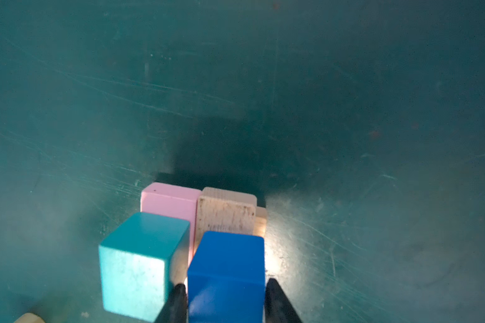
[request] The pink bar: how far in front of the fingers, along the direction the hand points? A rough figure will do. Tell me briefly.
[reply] About 27 millimetres along the axis.
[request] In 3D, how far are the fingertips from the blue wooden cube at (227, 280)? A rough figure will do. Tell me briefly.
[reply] My estimate: 27 millimetres.
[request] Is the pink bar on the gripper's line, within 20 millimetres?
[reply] no
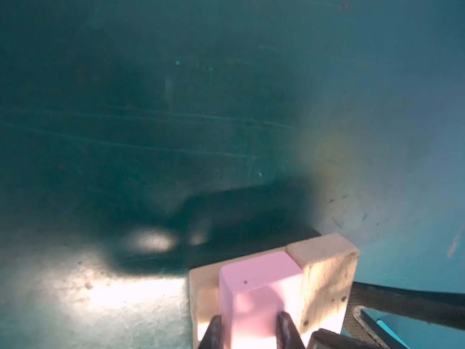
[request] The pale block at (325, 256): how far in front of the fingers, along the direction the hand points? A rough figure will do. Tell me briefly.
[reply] About 15 millimetres along the axis.
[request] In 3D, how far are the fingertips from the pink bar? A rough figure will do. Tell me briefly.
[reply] My estimate: 19 millimetres.
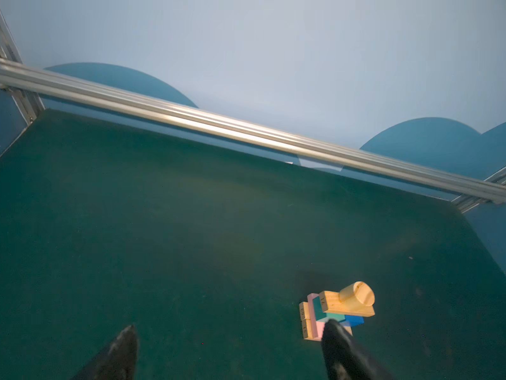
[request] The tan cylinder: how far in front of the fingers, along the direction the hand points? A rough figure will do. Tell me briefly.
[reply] About 136 millimetres along the axis.
